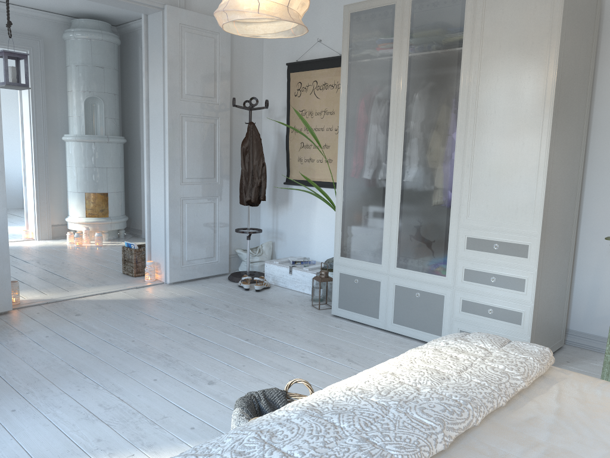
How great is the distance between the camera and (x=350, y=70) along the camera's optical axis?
6.68 meters

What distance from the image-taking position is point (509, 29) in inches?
112

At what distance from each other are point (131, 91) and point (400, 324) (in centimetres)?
537

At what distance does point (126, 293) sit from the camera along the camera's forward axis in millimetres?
4372

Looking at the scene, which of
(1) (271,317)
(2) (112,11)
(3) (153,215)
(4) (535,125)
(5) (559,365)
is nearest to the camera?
(4) (535,125)

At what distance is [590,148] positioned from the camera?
3296mm

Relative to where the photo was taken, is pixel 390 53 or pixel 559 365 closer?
pixel 559 365

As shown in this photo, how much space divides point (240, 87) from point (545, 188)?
126 inches

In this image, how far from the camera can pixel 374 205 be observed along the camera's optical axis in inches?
251

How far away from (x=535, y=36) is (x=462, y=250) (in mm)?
1219

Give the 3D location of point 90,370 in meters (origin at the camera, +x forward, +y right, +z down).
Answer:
(2.81, -1.14, 0.70)

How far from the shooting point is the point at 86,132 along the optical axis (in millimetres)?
6627

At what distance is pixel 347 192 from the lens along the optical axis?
248 inches

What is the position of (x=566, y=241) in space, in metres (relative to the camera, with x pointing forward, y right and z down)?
(3.18, 1.58, 0.02)

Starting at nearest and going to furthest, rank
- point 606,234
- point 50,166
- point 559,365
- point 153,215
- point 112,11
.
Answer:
1. point 559,365
2. point 606,234
3. point 153,215
4. point 112,11
5. point 50,166

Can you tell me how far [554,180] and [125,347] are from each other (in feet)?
8.65

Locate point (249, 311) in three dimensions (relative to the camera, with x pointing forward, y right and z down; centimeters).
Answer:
(396, -41, 55)

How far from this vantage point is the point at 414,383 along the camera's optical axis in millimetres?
1308

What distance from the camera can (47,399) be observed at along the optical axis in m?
2.47

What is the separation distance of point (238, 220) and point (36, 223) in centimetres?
312

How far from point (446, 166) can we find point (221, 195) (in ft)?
7.75

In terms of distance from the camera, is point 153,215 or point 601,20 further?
point 153,215
